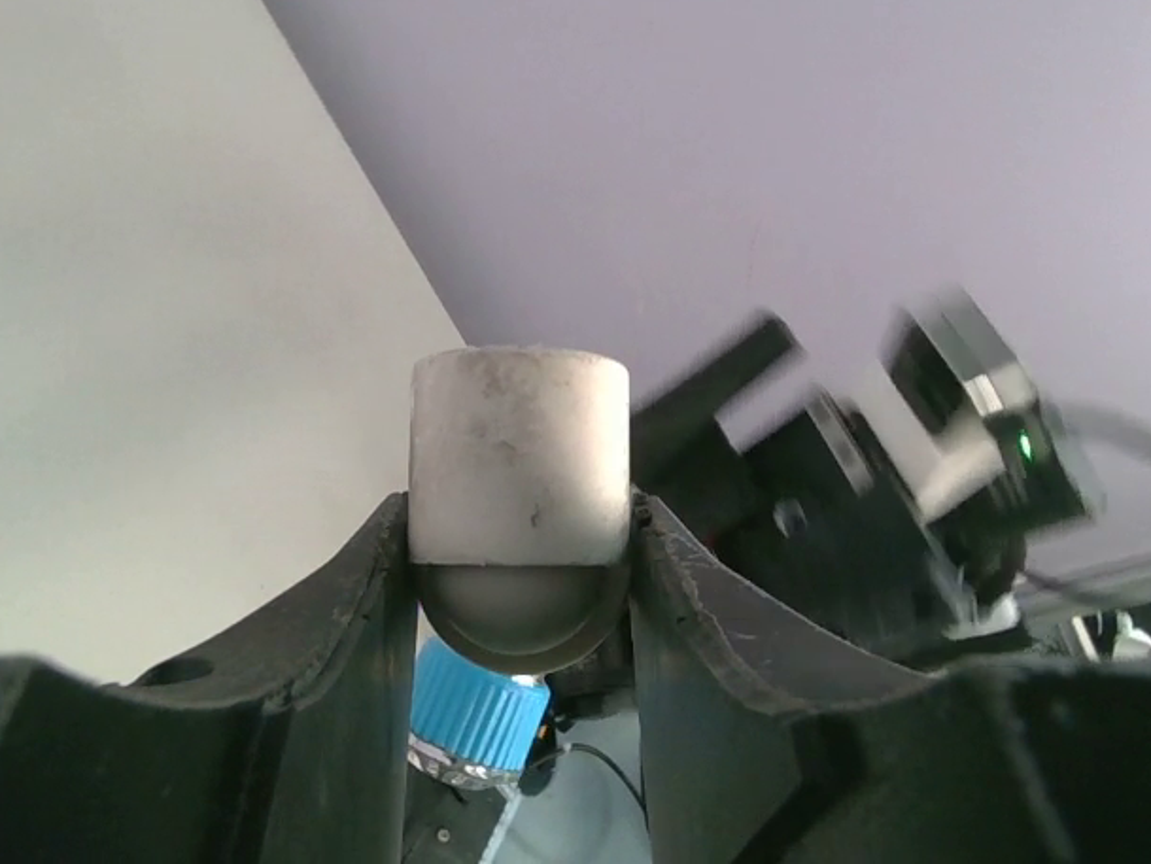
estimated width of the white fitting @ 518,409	3.4 cm
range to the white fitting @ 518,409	11.9 cm
